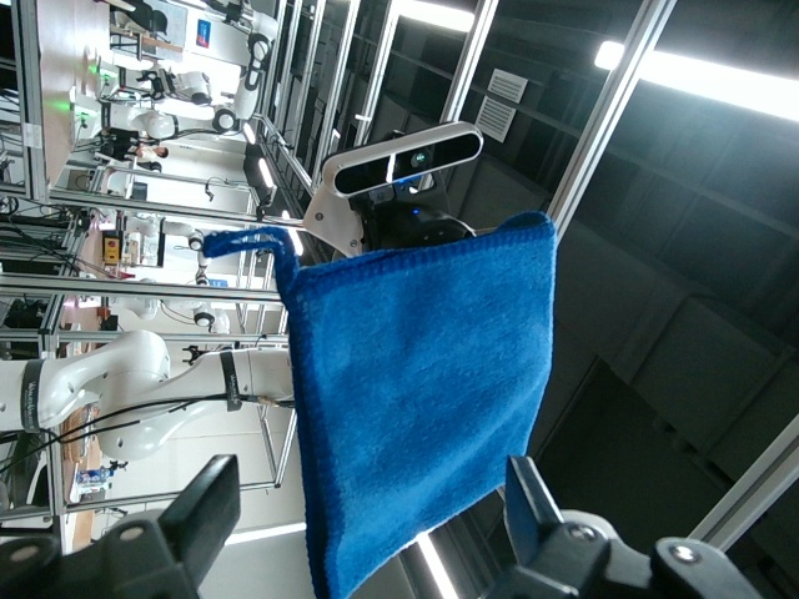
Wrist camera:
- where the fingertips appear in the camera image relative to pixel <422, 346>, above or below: below
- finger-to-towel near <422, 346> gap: 2.2 inches
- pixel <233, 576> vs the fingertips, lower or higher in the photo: lower
